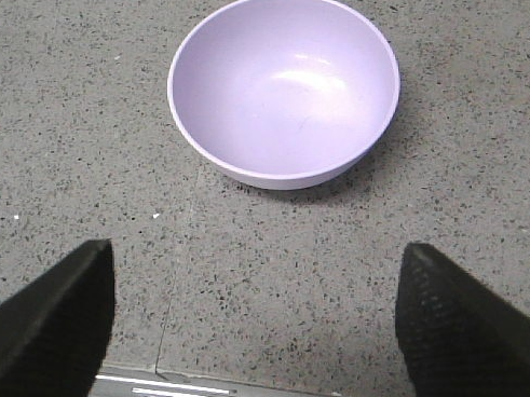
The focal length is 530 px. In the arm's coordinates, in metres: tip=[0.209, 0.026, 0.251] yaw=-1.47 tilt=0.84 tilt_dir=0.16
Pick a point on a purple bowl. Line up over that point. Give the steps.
Purple bowl: pixel (284, 83)
Where the gripper would land: (271, 361)
Offset right in the picture ≈ 0.010 m
Offset up in the picture ≈ 0.175 m
Picture right, in the arm's axes = (cos(yaw), sin(yaw)) = (cos(-1.47), sin(-1.47)) = (0.101, -0.995)
Picture up, in the arm's axes = (-sin(yaw), cos(yaw)) = (0.995, 0.101)
Move = offset right * picture right + offset up * picture up = 0.010 * (0.101, -0.995) + 0.175 * (0.995, 0.101) = (0.175, 0.008) m
Goal = tip + move = (0.209, 0.026) + (0.175, 0.008) = (0.384, 0.034) m
Length of the move = sqrt(0.175^2 + 0.008^2) = 0.175 m
Lined up already (within 0.02 m)? 0.175 >= 0.02, so no
